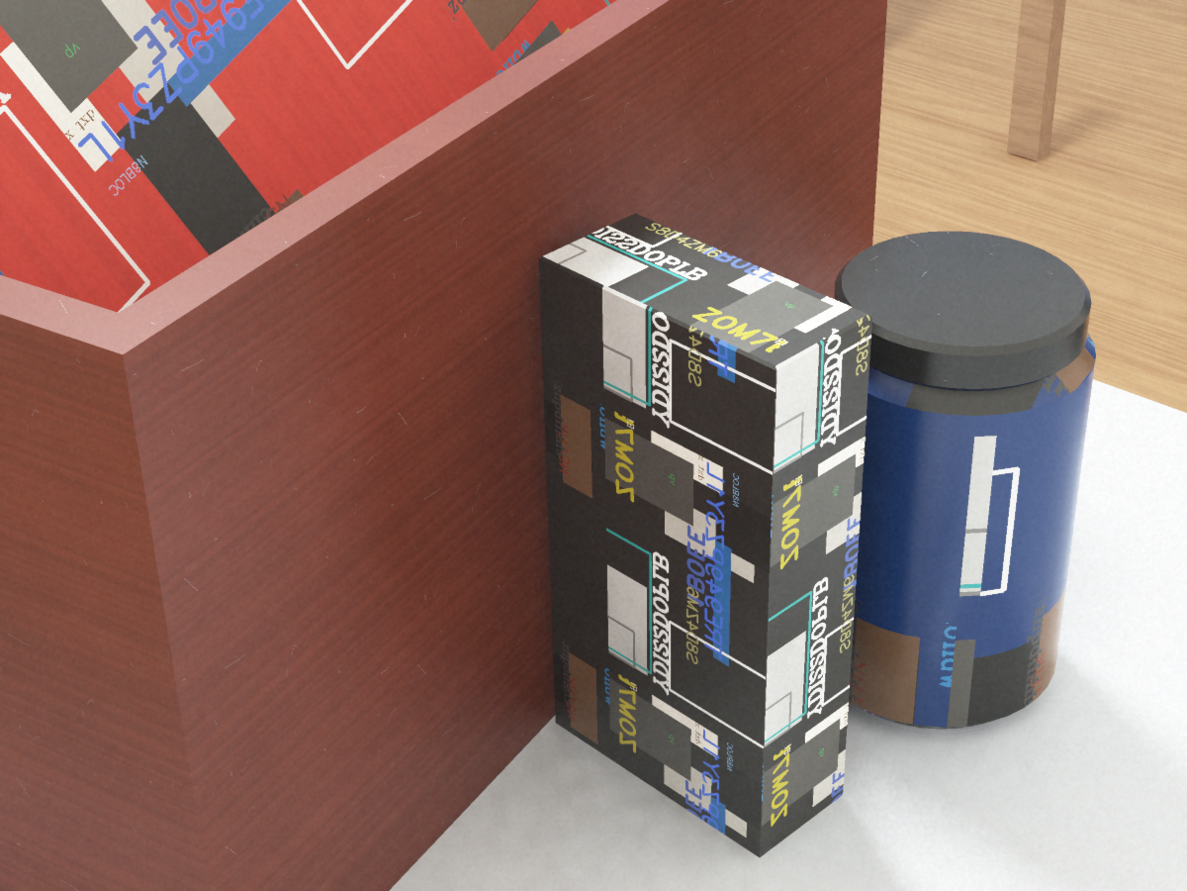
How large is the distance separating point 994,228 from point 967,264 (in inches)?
75.79

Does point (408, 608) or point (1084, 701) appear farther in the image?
point (1084, 701)

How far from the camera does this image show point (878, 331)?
61.0cm

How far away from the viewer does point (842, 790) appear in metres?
0.650

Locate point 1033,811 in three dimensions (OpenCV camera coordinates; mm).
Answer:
(135, 112, 645)

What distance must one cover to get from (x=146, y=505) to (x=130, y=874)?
131mm

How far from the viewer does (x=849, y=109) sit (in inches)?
30.04

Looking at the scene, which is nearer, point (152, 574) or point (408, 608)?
point (152, 574)

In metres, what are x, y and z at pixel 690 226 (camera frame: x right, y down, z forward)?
(0.031, -0.071, 0.676)

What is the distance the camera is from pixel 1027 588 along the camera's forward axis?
2.125 ft

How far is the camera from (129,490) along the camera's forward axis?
474 millimetres

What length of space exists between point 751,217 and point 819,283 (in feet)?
0.255

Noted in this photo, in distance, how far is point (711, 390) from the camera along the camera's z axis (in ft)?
1.833

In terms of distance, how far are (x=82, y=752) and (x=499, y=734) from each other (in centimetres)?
15.6

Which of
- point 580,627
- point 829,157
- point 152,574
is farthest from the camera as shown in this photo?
point 829,157

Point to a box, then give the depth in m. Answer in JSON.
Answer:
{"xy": [703, 521], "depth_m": 0.584}

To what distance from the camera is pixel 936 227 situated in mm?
2525

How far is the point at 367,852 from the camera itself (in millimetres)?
604
